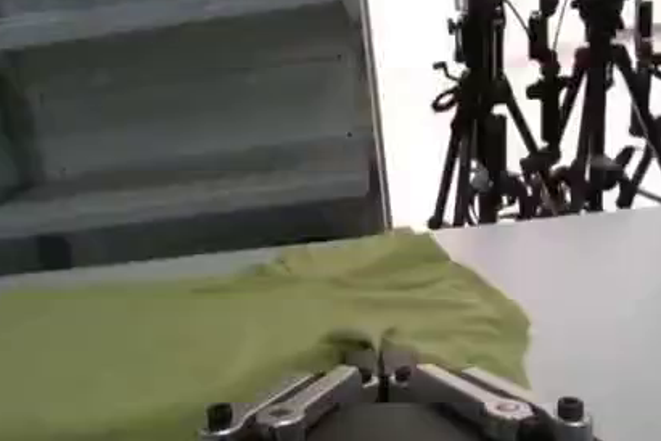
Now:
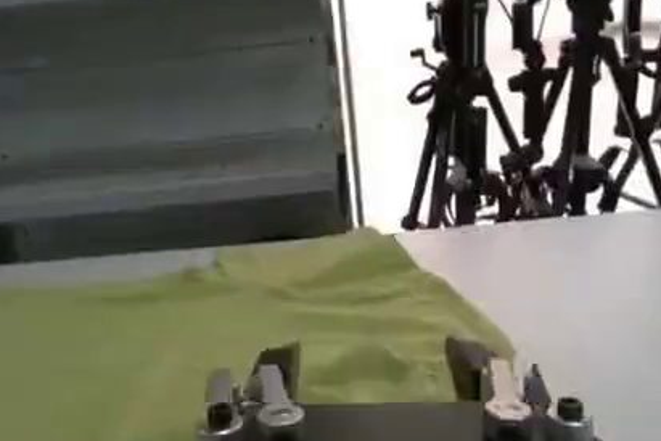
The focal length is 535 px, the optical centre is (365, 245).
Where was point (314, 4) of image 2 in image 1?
[345, 24]
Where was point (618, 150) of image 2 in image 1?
[633, 150]
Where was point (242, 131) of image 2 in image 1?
[277, 142]
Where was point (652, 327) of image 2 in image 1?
[642, 301]
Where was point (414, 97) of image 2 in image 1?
[437, 105]
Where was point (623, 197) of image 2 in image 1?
[639, 193]
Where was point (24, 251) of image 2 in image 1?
[79, 257]
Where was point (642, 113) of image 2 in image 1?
[655, 114]
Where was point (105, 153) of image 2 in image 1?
[153, 166]
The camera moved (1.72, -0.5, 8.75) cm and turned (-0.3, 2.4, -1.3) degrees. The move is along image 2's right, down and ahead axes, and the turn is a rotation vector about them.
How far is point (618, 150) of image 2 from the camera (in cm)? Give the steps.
Same point in image 1: (633, 150)
Lens distortion: small
With the camera's turn undone = (633, 150) rotated by (0.3, -2.4, 1.3) degrees = (608, 155)
Shift in x = 608 - 618 = -10 px
Pixels from centre = 608 - 365 = 243 px
Depth = (focal length · move right - pixels from centre · move ahead) / shift = (535 · 1.72 - 243 · 8.75) / (-10) = (920.2 - 2126.25) / (-10) = -1206.05 / (-10) = 120.6 cm
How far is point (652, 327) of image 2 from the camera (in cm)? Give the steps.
Same point in image 1: (642, 301)
Lens distortion: small
With the camera's turn undone = (642, 301) rotated by (0.3, -2.4, 1.3) degrees = (613, 303)
Shift in x = 613 - 652 = -39 px
Pixels from centre = 613 - 365 = 248 px
Depth = (focal length · move right - pixels from centre · move ahead) / shift = (535 · 1.72 - 248 · 8.75) / (-39) = (920.2 - 2170) / (-39) = -1249.8 / (-39) = 32.0 cm
